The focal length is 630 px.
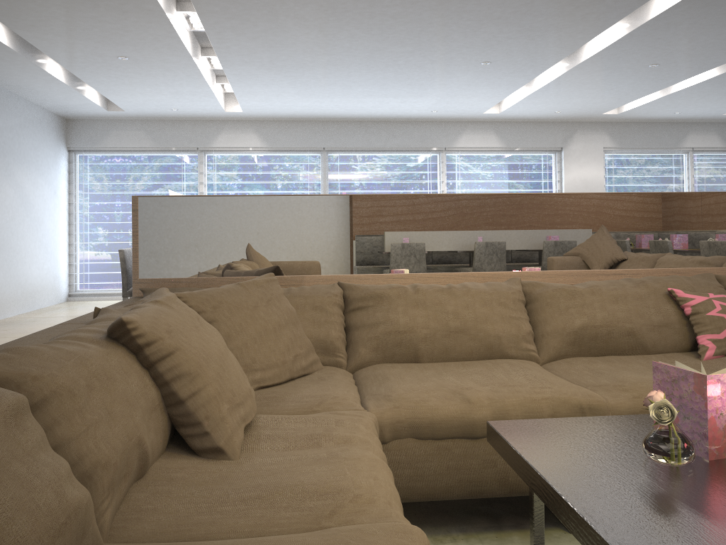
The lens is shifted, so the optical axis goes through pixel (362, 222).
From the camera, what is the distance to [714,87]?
7.25m

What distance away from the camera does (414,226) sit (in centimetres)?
254

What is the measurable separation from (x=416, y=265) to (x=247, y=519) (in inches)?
63.0

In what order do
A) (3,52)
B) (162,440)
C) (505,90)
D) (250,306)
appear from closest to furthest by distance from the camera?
(162,440) < (250,306) < (3,52) < (505,90)

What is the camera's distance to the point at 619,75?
6.64m

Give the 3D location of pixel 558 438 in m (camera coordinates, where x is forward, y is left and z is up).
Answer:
(1.31, -0.41, -0.45)

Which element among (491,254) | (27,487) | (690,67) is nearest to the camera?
(27,487)

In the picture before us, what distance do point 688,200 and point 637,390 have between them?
1.20 meters

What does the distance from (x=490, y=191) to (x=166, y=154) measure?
4749 mm

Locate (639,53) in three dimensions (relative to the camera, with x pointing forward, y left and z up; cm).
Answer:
(583, -258, 158)

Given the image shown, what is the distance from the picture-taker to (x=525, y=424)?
1410 mm

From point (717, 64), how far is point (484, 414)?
19.5ft

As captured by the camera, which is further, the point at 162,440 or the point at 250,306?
the point at 250,306

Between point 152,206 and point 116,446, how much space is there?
1533 mm

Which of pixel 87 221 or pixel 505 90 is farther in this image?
pixel 87 221

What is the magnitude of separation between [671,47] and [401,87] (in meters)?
2.73

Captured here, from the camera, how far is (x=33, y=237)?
7.54 meters

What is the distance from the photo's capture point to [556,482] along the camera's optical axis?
1078mm

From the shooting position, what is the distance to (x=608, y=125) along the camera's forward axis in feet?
30.9

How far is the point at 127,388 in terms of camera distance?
3.79 feet

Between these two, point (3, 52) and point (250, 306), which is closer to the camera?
point (250, 306)

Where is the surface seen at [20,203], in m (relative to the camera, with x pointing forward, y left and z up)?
(7.18, 3.93, 0.23)

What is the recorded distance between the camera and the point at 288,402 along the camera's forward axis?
170cm
